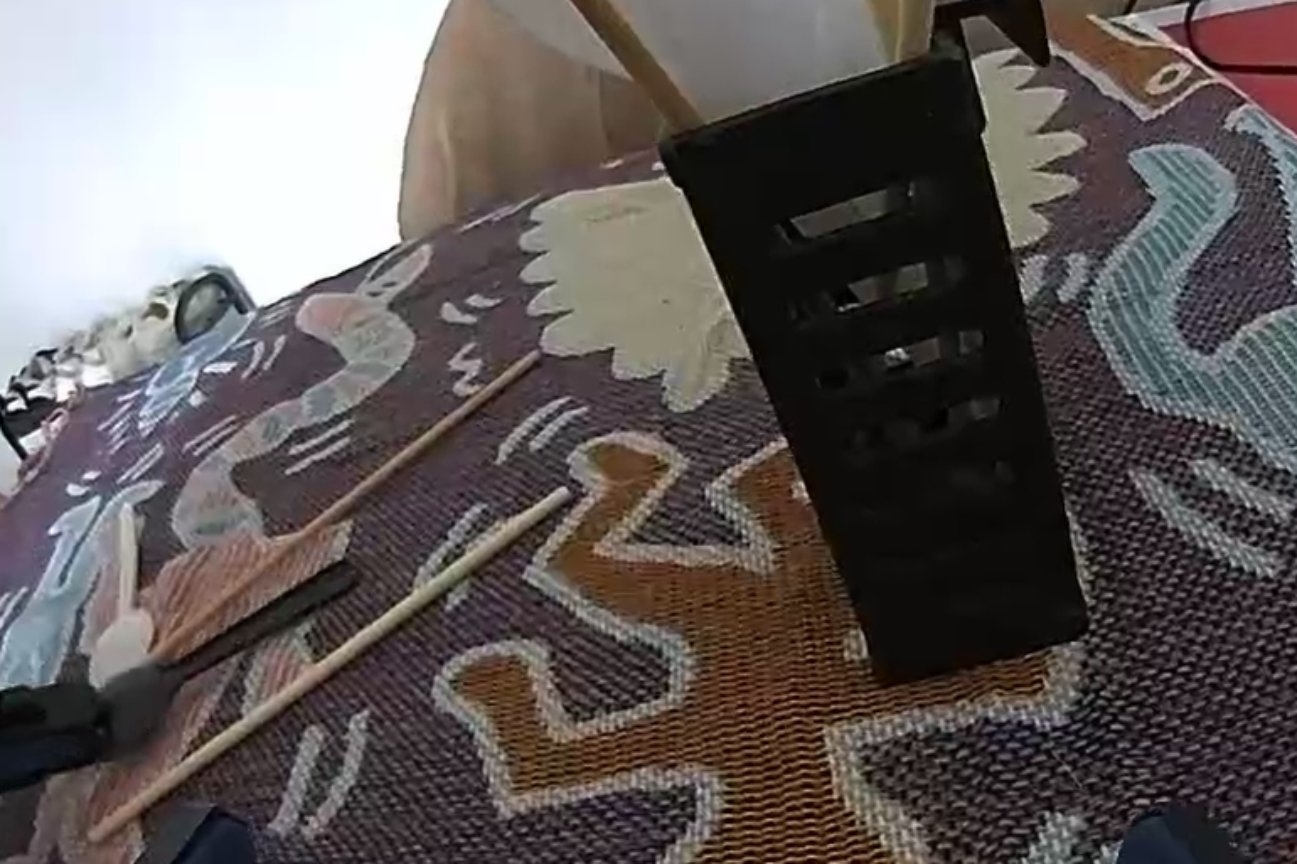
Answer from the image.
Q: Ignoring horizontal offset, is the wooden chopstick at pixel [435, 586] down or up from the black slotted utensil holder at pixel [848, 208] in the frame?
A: down
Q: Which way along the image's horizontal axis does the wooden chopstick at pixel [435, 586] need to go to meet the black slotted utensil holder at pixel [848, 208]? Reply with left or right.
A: right
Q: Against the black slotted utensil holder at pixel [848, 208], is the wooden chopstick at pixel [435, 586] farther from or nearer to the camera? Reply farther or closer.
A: farther
